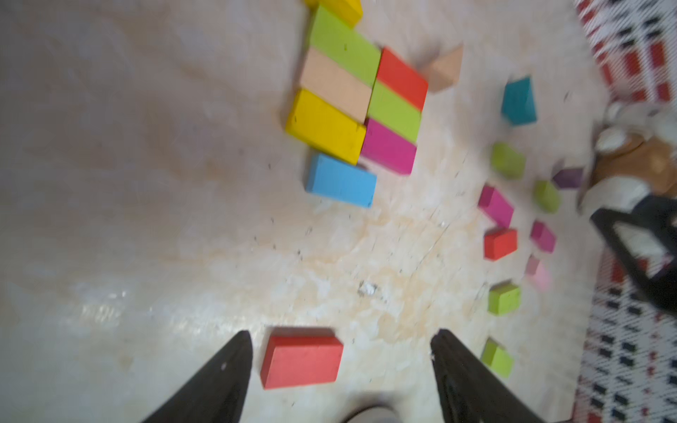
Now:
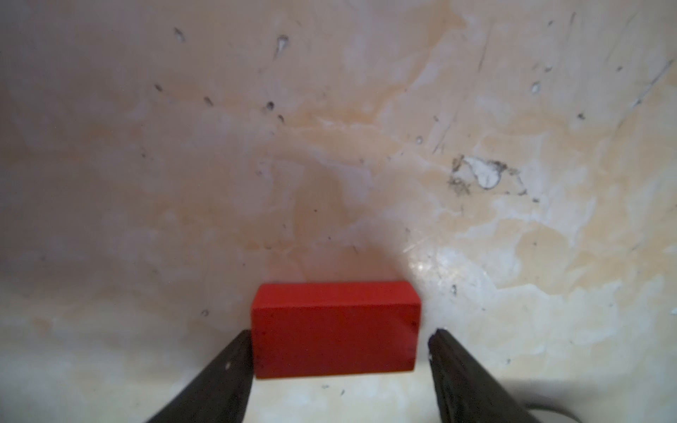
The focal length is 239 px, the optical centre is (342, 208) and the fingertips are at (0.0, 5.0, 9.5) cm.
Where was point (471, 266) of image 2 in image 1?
[361, 329]
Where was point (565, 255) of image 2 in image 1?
[394, 326]
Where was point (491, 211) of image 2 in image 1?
[370, 305]
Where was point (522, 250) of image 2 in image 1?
[379, 322]
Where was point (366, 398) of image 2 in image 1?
[303, 408]
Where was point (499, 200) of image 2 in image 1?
[373, 300]
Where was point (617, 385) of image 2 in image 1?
[410, 392]
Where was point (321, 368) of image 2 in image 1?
[296, 380]
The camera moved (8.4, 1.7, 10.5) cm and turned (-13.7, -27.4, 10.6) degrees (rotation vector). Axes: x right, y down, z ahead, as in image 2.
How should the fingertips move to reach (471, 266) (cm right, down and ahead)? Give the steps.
In image 1: (361, 329)
Lens distortion: small
Corrected for the turn = (361, 329) rotated by (13.7, 27.4, -10.6) degrees = (503, 261)
Disparity in x = 503 - 471 = 32 px
Pixels from centre = 503 - 342 = 161 px
Depth = (focal length × move right - pixels from centre × move ahead) / disparity = (239 × 8.4 - 161 × 10.5) / 32 = (2007.6 - 1690.5) / 32 = 317.1 / 32 = 9.9 cm
Right of the camera = (x - centre x) × depth / focal length = (471 - 342) × 9.9 / 239 = 5.3 cm
Down from the camera = (y - centre y) × depth / focal length = (266 - 208) × 9.9 / 239 = 2.4 cm
From the fingertips = (right, down, depth) - fingertips = (5.3, 2.4, 9.9) - (0.0, 5.0, 9.5) = (5.3, -2.6, 0.4) cm
Between the fingers? no
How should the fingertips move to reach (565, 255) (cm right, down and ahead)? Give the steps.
In image 1: (394, 326)
Lens distortion: small
Corrected for the turn = (394, 326) rotated by (13.7, 27.4, -10.6) degrees = (549, 258)
Disparity in x = 549 - 565 = -16 px
Pixels from centre = 549 - 342 = 207 px
Depth = (focal length × move right - pixels from centre × move ahead) / disparity = (239 × 8.4 - 207 × 10.5) / (-16) = (2007.6 - 2173.5) / (-16) = -165.9 / (-16) = 10.4 cm
Right of the camera ≈ 9.8 cm
Down from the camera ≈ 1.9 cm
From the fingertips = (right, down, depth) - fingertips = (9.8, 1.9, 10.4) - (0.0, 5.0, 9.5) = (9.8, -3.1, 0.9) cm
Between the fingers? no
